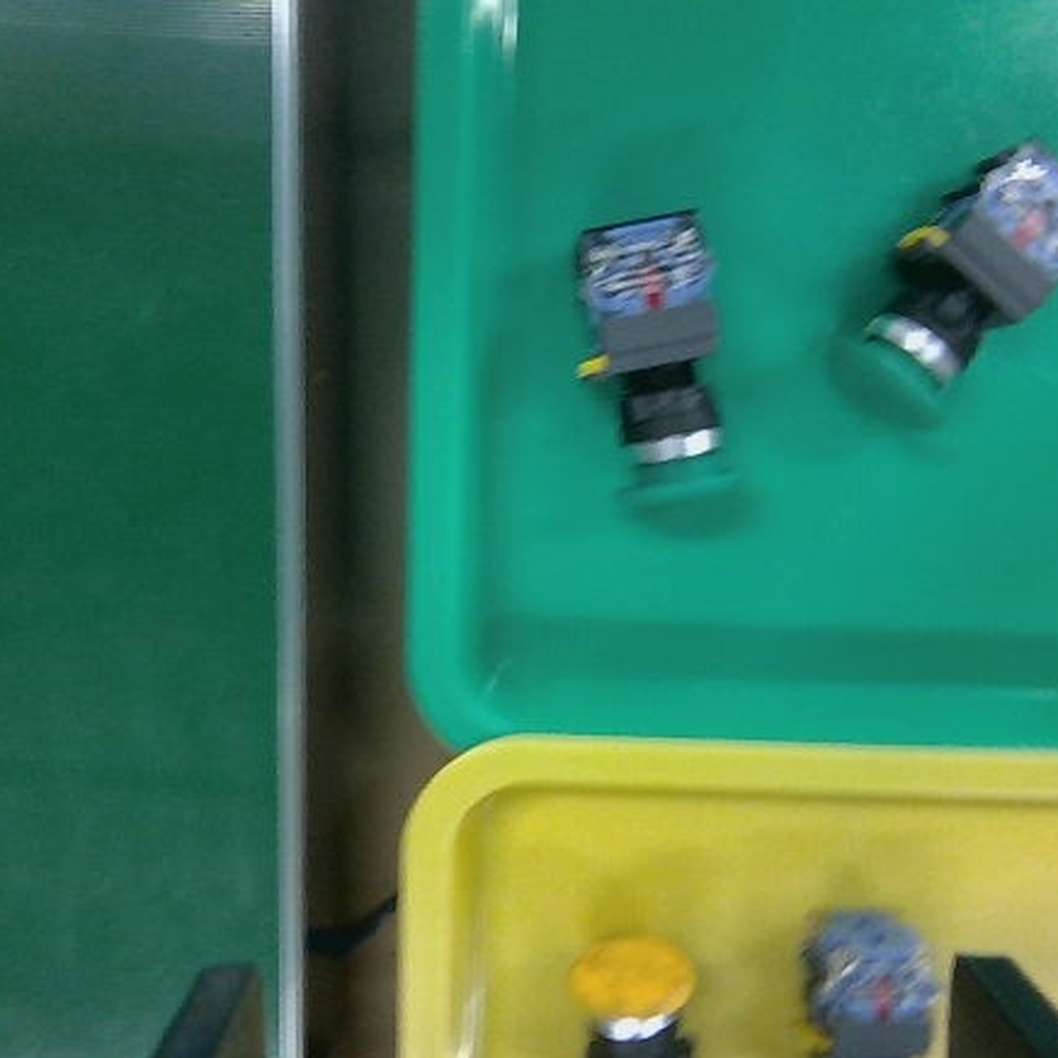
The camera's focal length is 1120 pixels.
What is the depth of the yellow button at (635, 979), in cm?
34.3
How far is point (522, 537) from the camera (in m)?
0.343
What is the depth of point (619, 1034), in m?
0.344
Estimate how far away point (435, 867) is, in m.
0.332
